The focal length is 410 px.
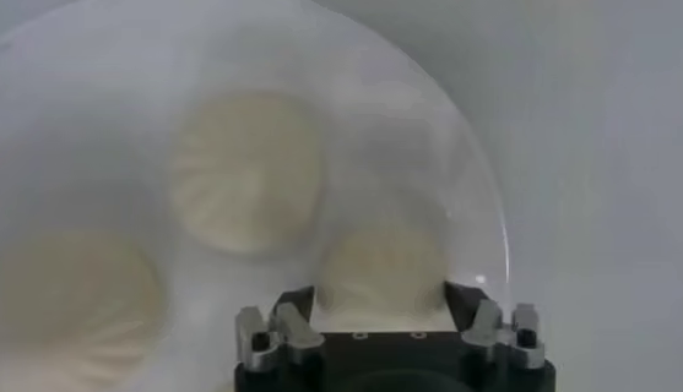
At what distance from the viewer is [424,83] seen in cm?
22.5

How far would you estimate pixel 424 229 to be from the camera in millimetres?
247

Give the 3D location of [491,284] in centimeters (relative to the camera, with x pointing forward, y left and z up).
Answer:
(25.0, -9.4, -5.6)

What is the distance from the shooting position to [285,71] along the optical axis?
0.22m

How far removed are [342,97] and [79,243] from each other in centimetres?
15.1

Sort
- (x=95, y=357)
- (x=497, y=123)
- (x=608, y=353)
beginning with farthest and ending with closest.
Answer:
(x=608, y=353), (x=497, y=123), (x=95, y=357)

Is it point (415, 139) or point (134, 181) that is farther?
point (415, 139)

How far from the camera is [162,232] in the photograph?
215 mm

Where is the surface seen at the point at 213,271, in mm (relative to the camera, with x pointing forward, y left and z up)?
(224, 69, -41)

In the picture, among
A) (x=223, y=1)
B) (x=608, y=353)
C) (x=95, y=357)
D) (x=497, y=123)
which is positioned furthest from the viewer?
(x=608, y=353)

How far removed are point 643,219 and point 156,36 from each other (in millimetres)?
362

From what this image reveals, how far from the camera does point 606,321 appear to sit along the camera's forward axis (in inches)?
12.01

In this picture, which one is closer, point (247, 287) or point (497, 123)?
point (247, 287)

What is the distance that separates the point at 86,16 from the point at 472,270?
239 mm

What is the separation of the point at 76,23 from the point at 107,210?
0.09 meters

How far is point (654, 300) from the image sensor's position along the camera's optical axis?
0.32 m

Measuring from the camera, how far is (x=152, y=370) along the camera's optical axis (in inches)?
8.50

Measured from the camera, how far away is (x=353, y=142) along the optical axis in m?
0.23

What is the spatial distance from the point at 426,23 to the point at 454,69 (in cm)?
3.4

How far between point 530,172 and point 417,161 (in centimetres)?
10.1

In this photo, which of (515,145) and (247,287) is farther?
(515,145)

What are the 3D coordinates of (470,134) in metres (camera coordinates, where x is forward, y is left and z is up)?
(0.234, -0.075, 0.036)

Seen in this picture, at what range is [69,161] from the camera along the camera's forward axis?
0.650 ft
